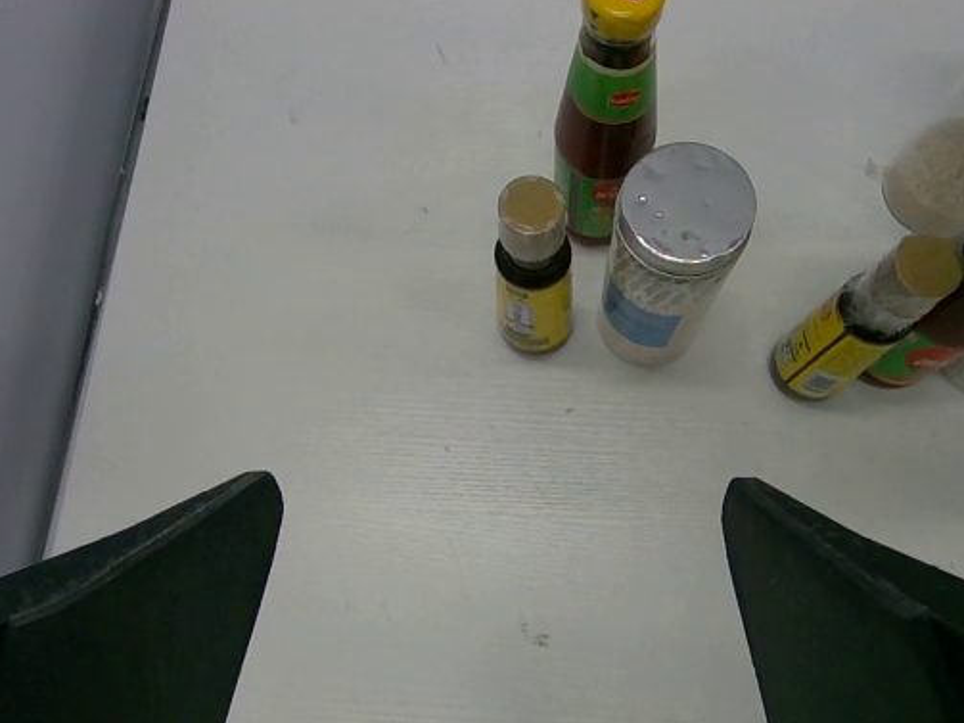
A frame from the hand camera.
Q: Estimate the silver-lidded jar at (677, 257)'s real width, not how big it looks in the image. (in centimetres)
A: 5.1cm
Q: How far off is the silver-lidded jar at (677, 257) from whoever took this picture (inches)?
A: 11.9in
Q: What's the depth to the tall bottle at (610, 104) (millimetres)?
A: 331mm
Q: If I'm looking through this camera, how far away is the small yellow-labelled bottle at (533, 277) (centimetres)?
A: 34.3cm
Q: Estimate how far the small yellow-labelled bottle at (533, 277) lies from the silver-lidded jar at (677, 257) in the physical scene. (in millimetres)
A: 71mm
